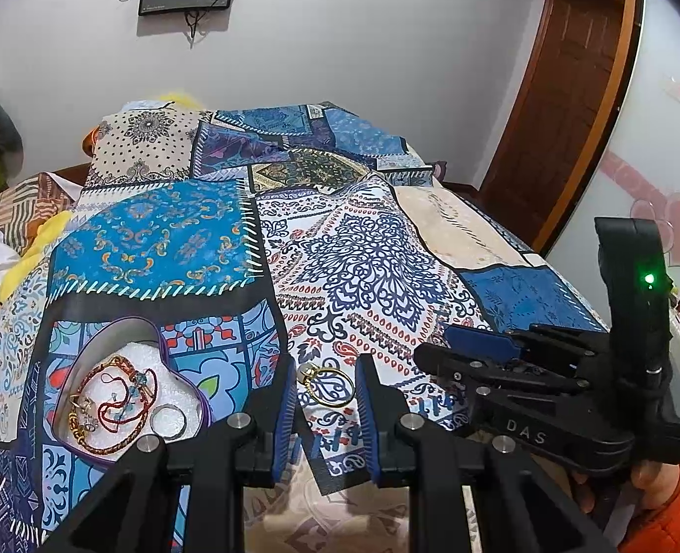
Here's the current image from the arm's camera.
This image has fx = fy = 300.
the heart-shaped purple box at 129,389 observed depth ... 138 millimeters
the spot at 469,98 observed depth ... 1632 millimeters
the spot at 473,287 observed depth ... 252 millimeters
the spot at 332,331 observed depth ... 185 millimeters
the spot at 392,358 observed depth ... 184 millimeters
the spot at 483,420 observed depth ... 112 millimeters
